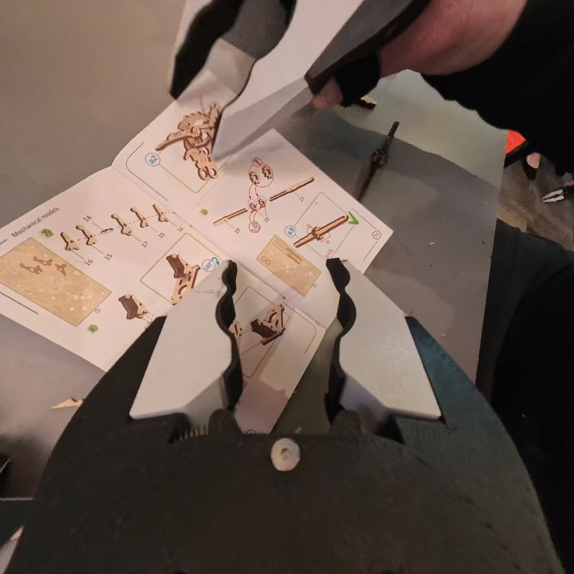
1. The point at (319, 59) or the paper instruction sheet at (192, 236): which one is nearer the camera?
The point at (319, 59).
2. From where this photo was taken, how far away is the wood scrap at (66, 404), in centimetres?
11.5 centimetres.
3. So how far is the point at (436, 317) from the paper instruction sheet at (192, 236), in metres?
0.202 metres.
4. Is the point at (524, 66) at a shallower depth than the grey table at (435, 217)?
Yes.
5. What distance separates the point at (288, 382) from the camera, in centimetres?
15.3 centimetres.
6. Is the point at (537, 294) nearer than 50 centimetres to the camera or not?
Yes.
